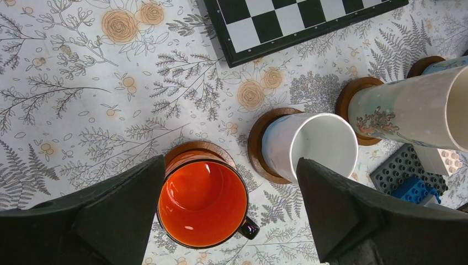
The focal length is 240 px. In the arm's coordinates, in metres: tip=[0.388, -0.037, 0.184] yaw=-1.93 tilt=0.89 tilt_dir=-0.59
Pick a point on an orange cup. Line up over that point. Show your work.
Orange cup: at (201, 204)
Where the gripper would land: (204, 150)
Gap right in the picture ~ 0.004 m
Gap up in the picture ~ -0.072 m
Picture right, in the arm's axes = (cos(yaw), sin(yaw)) = (cos(-1.93), sin(-1.93)) = (-0.352, -0.936)
Picture up, in the arm's axes = (-sin(yaw), cos(yaw)) = (0.936, -0.352)
Move = gap right * picture right + gap up * picture up = 0.004 * (-0.352, -0.936) + (-0.072) * (0.936, -0.352) = (-0.069, 0.022) m
Target = tip + move = (0.388, -0.037) + (-0.069, 0.022) = (0.319, -0.015) m
Length of the move = sqrt((-0.069)**2 + 0.022**2) = 0.072 m
Already lined up (within 0.02 m)? 0.072 >= 0.02, so no
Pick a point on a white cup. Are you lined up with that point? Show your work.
White cup: at (309, 149)
Where the gripper would land: (204, 150)
Gap right in the picture ~ 0.158 m
Gap up in the picture ~ -0.004 m
Picture right, in the arm's axes = (cos(yaw), sin(yaw)) = (cos(-1.93), sin(-1.93)) = (-0.352, -0.936)
Picture up, in the arm's axes = (-sin(yaw), cos(yaw)) = (0.936, -0.352)
Move = gap right * picture right + gap up * picture up = 0.158 * (-0.352, -0.936) + (-0.004) * (0.936, -0.352) = (-0.059, -0.146) m
Target = tip + move = (0.388, -0.037) + (-0.059, -0.146) = (0.329, -0.183) m
Length of the move = sqrt((-0.059)**2 + (-0.146)**2) = 0.157 m
Lined up (within 0.02 m)? 0.157 >= 0.02, so no
